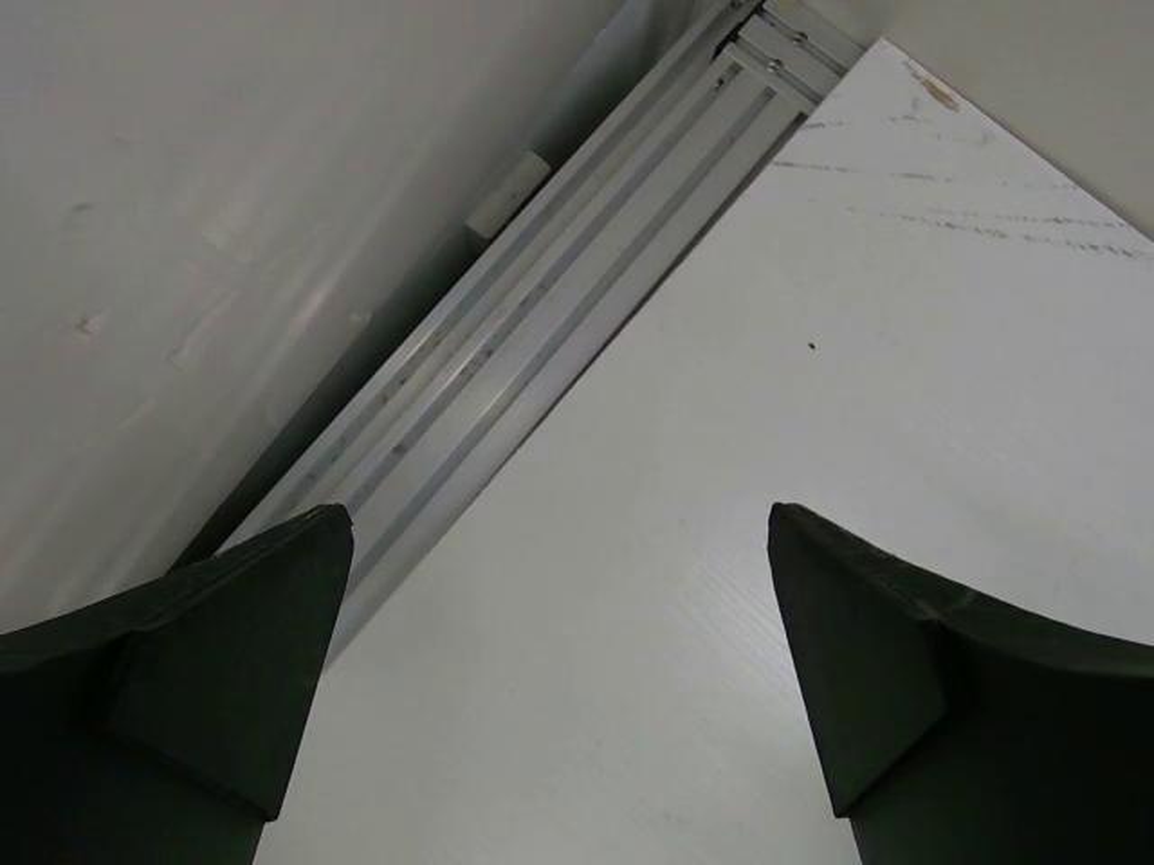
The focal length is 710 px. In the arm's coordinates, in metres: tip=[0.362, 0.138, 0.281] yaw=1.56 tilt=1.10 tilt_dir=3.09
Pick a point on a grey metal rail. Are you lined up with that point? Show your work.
Grey metal rail: at (541, 343)
Spot straight below the gripper: (540, 568)
Error right in the picture ≈ 0.000 m
Error up in the picture ≈ 0.142 m
Picture right, in the arm's axes = (cos(yaw), sin(yaw)) = (cos(1.56), sin(1.56)) = (0.011, 1.000)
Picture up, in the arm's axes = (-sin(yaw), cos(yaw)) = (-1.000, 0.011)
Move = error right × picture right + error up × picture up = 0.000 × (0.011, 1.000) + 0.142 × (-1.000, 0.011) = (-0.142, 0.002) m
Target = tip + move = (0.362, 0.138) + (-0.142, 0.002) = (0.220, 0.140) m
Length of the move = √((-0.142)² + 0.002²) = 0.142 m
Lined up (within 0.02 m)? 0.142 ≥ 0.02, so no
